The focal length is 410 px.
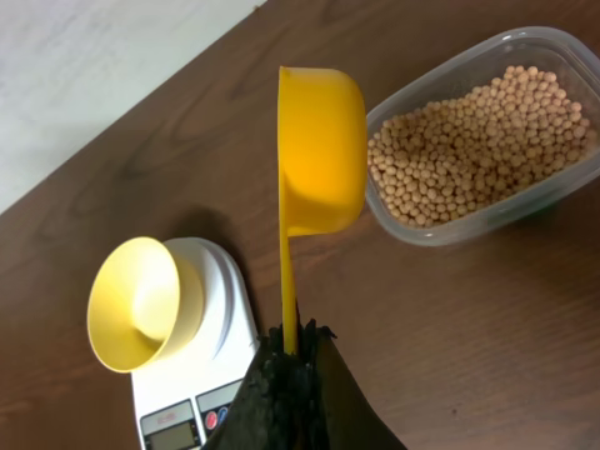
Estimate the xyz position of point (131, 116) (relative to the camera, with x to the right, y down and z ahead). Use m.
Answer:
(-0.245, -0.158, 0.579)

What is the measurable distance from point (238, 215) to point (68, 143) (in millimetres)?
346

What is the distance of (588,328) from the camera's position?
272 mm

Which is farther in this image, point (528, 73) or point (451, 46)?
point (451, 46)

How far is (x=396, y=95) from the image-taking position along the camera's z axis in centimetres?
30.2

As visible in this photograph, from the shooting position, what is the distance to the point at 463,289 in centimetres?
31.3

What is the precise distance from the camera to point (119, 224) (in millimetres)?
524

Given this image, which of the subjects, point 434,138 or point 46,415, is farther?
point 46,415

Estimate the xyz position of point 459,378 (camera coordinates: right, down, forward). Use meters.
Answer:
(0.115, 0.111, 0.298)

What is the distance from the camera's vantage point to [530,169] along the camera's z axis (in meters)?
0.274

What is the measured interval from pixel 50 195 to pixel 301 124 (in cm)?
64.0

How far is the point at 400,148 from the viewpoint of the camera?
30.0cm

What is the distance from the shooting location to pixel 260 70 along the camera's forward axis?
19.04 inches

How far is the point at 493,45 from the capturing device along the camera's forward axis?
28.1cm

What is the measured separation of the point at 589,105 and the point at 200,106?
16.05 inches

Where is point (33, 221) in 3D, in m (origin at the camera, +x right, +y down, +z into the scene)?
(-0.426, -0.005, 0.625)

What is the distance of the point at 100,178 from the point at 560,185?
55.3 cm

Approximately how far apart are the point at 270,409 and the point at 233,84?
487mm

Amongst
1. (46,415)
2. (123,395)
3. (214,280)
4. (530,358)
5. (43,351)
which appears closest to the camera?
(530,358)

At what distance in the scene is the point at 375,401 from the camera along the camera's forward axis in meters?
0.319

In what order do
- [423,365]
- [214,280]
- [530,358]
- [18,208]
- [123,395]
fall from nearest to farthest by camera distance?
[530,358] → [423,365] → [214,280] → [123,395] → [18,208]

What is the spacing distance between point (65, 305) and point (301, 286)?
35.4 cm

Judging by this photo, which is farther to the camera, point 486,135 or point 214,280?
point 214,280
